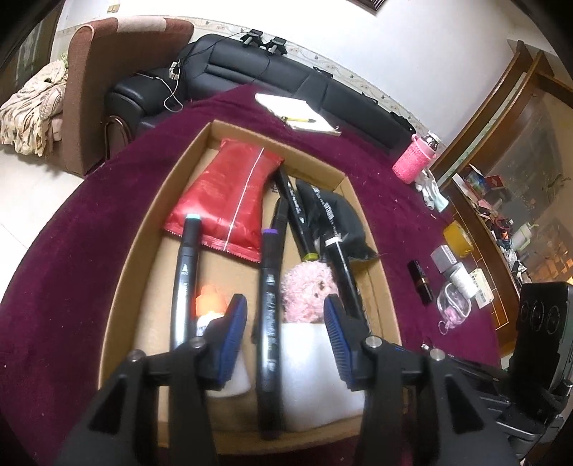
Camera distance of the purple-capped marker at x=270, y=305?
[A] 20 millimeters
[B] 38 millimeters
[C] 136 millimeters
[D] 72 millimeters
[C]
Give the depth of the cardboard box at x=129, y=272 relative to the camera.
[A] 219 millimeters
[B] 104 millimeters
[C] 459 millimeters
[B]
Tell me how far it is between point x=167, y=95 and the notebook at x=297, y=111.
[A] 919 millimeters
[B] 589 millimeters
[A]
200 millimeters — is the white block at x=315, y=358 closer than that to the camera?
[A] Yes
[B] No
[A]
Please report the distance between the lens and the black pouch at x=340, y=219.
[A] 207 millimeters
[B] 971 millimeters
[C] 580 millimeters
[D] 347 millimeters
[A]
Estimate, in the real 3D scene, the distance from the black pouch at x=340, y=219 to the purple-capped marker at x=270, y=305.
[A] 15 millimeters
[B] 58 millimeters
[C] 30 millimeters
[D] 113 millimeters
[D]
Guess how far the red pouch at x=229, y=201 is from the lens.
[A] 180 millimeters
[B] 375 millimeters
[A]
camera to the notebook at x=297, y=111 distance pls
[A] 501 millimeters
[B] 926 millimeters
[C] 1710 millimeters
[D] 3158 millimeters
[A]
